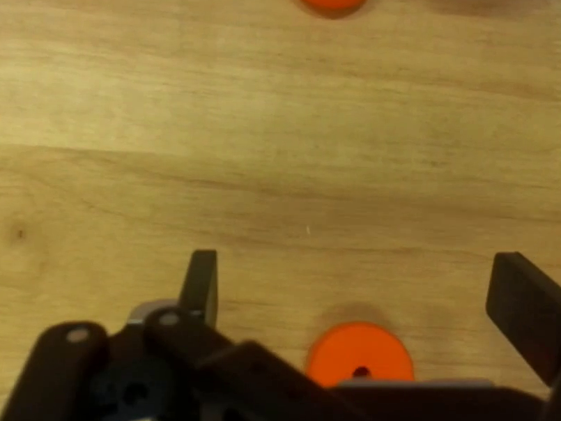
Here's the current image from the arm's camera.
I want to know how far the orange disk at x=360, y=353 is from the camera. Approx. 177 mm.
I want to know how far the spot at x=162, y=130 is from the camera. Approx. 189 mm.
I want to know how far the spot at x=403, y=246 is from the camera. Approx. 195 mm.
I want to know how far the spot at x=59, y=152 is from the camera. Approx. 184 mm.
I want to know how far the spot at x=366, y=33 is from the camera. Approx. 204 mm.
